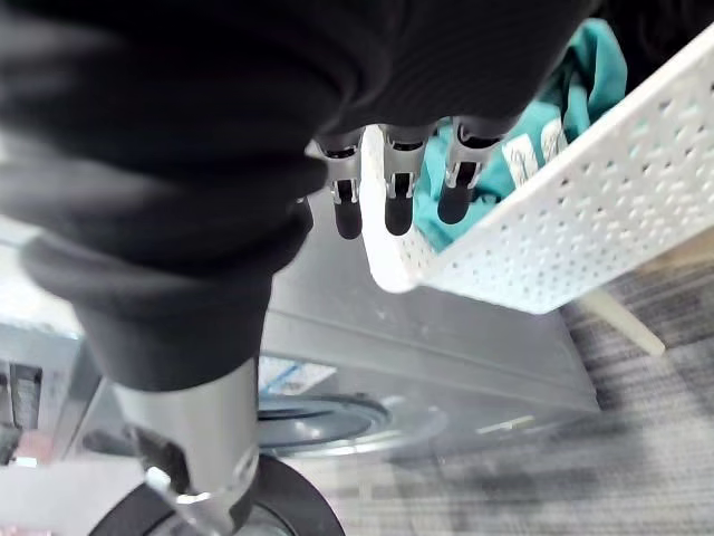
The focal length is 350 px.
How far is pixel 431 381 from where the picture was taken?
0.263m

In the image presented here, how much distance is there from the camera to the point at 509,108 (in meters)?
0.076

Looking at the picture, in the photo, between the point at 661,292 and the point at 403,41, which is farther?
the point at 661,292

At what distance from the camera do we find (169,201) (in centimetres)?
4.6

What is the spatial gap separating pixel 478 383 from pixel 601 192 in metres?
0.189

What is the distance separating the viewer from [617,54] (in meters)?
0.181

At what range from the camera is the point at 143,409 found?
0.242 feet

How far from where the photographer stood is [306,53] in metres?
0.046

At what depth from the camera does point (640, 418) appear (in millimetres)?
408

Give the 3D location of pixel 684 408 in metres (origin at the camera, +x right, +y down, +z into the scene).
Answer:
(0.374, 0.134, 0.381)

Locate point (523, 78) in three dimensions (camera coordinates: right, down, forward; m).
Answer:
(0.035, -0.040, 0.068)

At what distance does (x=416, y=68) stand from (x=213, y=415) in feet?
0.273

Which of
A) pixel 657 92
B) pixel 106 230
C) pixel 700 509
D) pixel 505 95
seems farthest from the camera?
pixel 700 509

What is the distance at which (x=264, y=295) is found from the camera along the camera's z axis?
7.2 centimetres

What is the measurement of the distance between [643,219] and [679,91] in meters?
0.060

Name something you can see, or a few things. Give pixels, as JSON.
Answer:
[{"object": "teal cloth", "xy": [559, 83]}]

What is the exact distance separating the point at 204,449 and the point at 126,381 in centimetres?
3.1

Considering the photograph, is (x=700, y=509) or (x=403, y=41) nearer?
(x=403, y=41)
